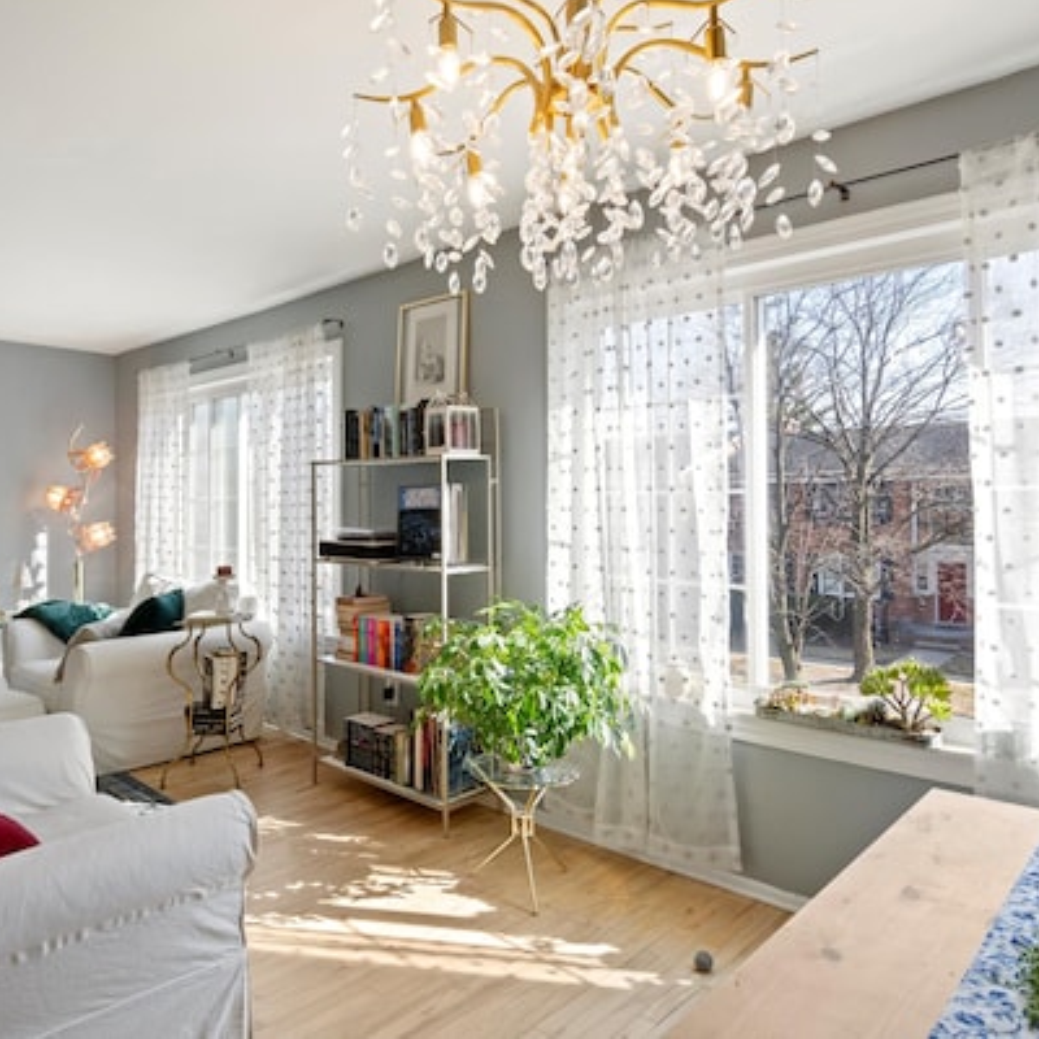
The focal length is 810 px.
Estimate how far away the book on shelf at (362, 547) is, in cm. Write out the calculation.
Endpoints: (317, 543), (397, 546)
Physical size ≈ 36.6 cm
Size in the image = √((397 - 317)² + (546 - 543)²) = 80 px
Distance = focal length · physical size / size in the image = 810 · 36.6 / 80 = 370.6 cm
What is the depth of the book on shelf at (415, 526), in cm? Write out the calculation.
Endpoints: (418, 484), (418, 558)
Physical size ≈ 32.5 cm
Size in the image = 558 - 484 = 74 px
Distance = focal length · physical size / size in the image = 810 · 32.5 / 74 = 355.7 cm
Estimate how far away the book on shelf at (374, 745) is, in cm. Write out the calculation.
Endpoints: (370, 711), (370, 774)
Physical size ≈ 28.3 cm
Size in the image = 774 - 711 = 63 px
Distance = focal length · physical size / size in the image = 810 · 28.3 / 63 = 363.9 cm
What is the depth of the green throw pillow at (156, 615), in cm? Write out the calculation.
Endpoints: (122, 624), (185, 613)
Physical size ≈ 35.5 cm
Size in the image = √((185 - 122)² + (624 - 613)²) = 64 px
Distance = focal length · physical size / size in the image = 810 · 35.5 / 64 = 449.3 cm
